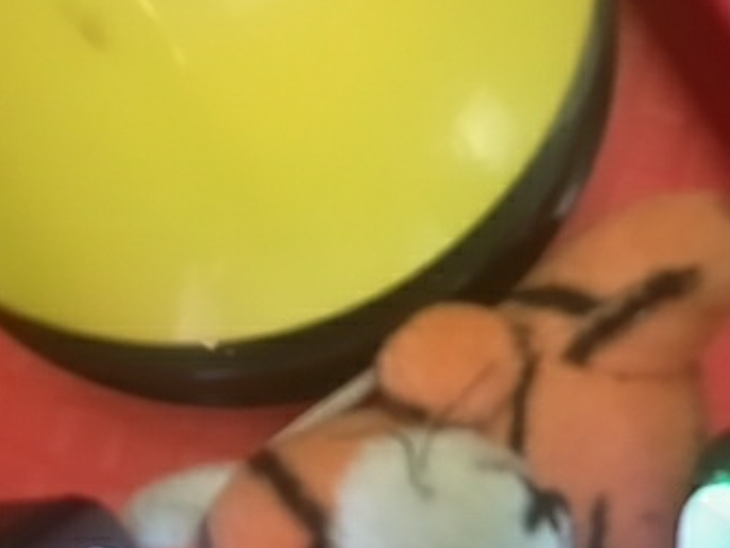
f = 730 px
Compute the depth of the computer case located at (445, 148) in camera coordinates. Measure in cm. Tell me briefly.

There isn't a computer case in this view.

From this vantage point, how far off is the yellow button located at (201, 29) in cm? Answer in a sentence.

Seen from the camera, the yellow button located at (201, 29) lies at a depth of 6.0 cm.

